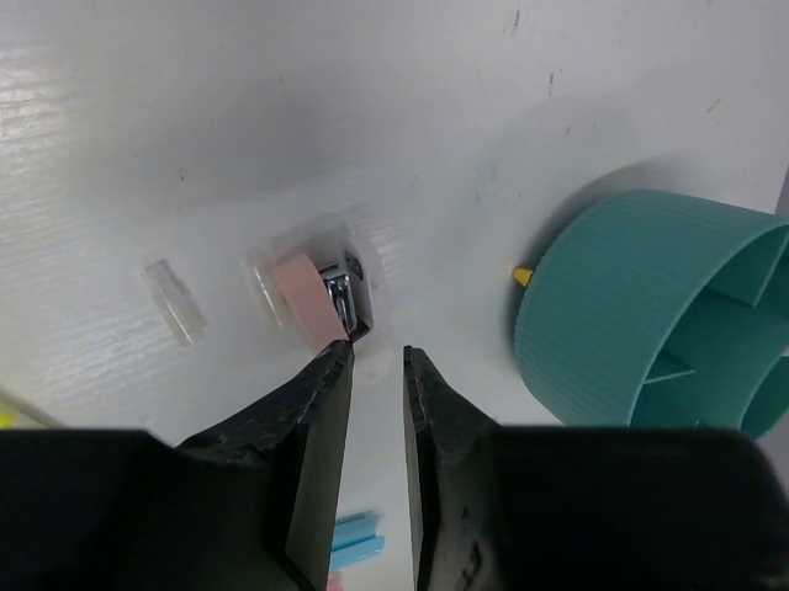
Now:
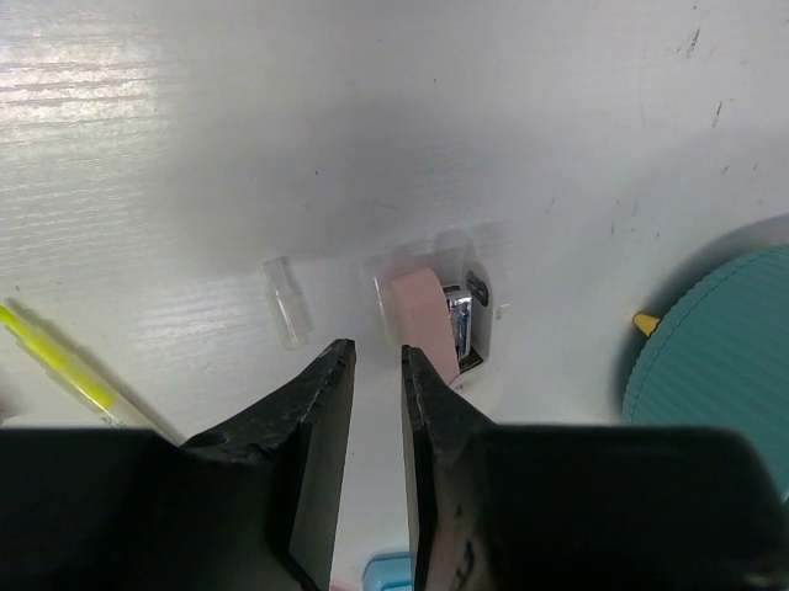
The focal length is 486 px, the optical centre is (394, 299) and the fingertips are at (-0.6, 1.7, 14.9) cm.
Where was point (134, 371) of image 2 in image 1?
[34, 388]
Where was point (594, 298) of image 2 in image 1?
[472, 260]
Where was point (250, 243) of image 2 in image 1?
[128, 250]
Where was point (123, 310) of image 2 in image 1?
[12, 331]
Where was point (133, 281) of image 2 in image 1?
[15, 301]
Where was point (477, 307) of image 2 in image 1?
[356, 281]
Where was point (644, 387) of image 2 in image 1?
[526, 332]
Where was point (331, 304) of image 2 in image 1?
[218, 298]
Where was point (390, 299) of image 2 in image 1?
[274, 286]
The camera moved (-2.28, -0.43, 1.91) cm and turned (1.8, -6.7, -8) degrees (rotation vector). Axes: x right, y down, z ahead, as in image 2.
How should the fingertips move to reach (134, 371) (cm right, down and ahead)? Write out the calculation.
Match in image 1: (34, 388)
Lens distortion: small, but there's too little parallax to triangulate reliably
Estimated depth ≈ 16.8 cm
Right of the camera = (x - centre x) * depth / focal length = (134 - 394) * 16.8 / 486 = -9.0 cm
Down from the camera = (y - centre y) * depth / focal length = (371 - 299) * 16.8 / 486 = 2.5 cm
From the fingertips = (right, down, depth) - fingertips = (-9.0, 2.5, 16.8) - (-0.6, 1.7, 14.9) = (-8.4, 0.8, 1.9) cm
Would the fingertips close on that exact spot? no
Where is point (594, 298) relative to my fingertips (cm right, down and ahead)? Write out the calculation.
Match in image 1: (472, 260)
Lens distortion: small
Corrected for the turn = (472, 260) rotated by (-1.8, 6.7, 8) degrees = (535, 290)
Shift in x = 535 - 594 = -59 px
Pixels from centre = 535 - 394 = 141 px
Depth = (focal length * move right - pixels from centre * move ahead) / shift = (486 * (-2.28) - 141 * 1.91) / (-59) = (-1108.08 - 269.31) / (-59) = -1377.39 / (-59) = 23.3 cm
Right of the camera = (x - centre x) * depth / focal length = (594 - 394) * 23.3 / 486 = 9.6 cm
Down from the camera = (y - centre y) * depth / focal length = (298 - 299) * 23.3 / 486 = 0.0 cm
From the fingertips = (right, down, depth) - fingertips = (9.6, 0.0, 23.3) - (-0.6, 1.7, 14.9) = (10.2, -1.7, 8.4) cm
Would the fingertips close on that exact spot? no
